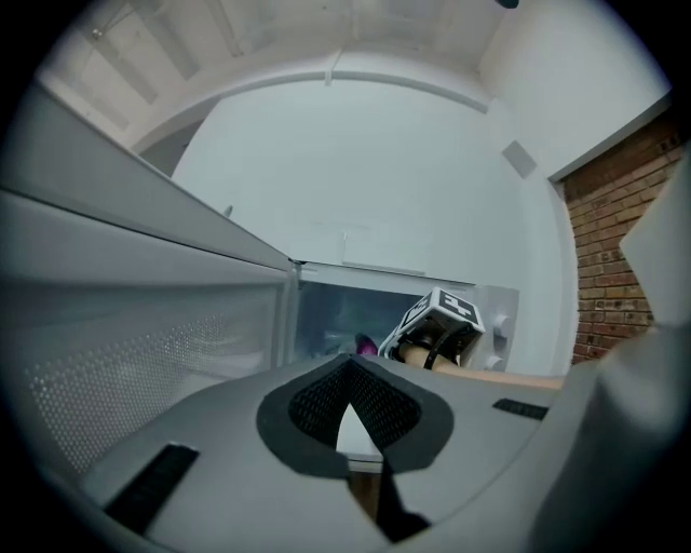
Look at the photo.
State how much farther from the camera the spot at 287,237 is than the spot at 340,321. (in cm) about 11.7 cm
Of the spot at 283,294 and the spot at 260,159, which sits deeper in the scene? the spot at 260,159
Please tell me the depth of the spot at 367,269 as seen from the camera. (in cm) about 26.6 cm
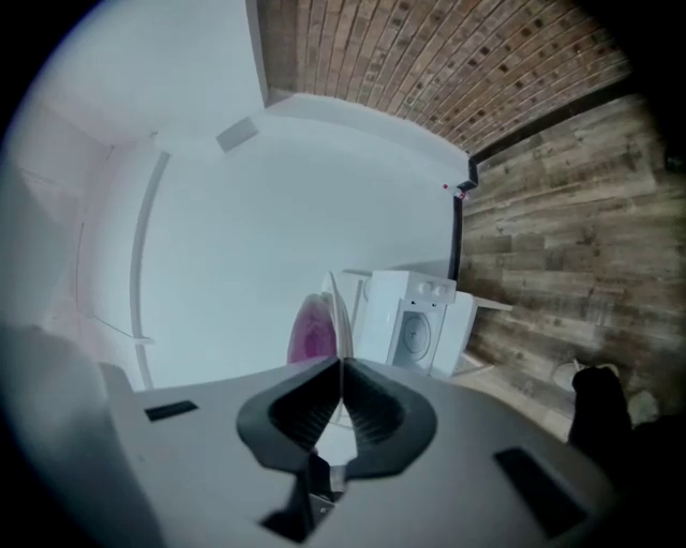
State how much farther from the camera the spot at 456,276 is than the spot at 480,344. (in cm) about 25.9 cm
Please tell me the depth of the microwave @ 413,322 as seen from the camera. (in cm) about 71.2 cm
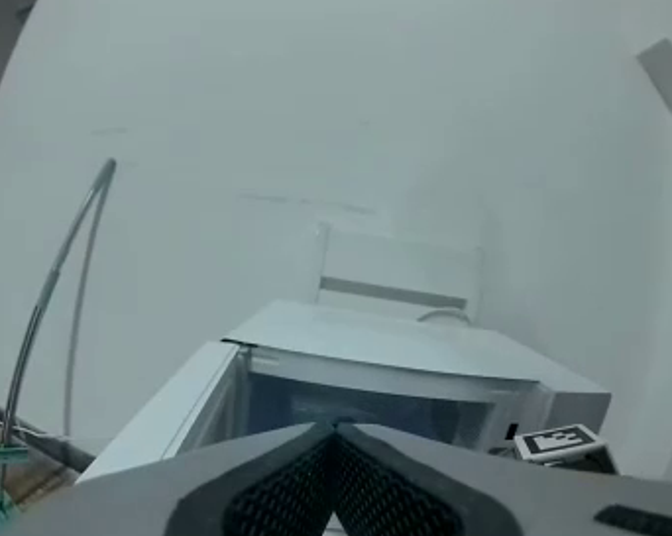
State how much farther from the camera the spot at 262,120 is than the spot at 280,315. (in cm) about 18.3 cm
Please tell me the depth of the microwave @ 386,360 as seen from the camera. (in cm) about 30.1 cm
